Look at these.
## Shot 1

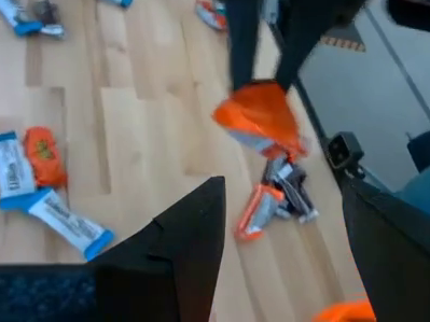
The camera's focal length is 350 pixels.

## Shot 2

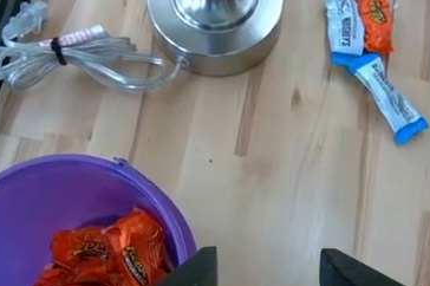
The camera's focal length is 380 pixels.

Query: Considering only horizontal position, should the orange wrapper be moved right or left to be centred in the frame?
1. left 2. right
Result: 1.
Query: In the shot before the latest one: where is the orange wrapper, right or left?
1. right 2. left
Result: 2.
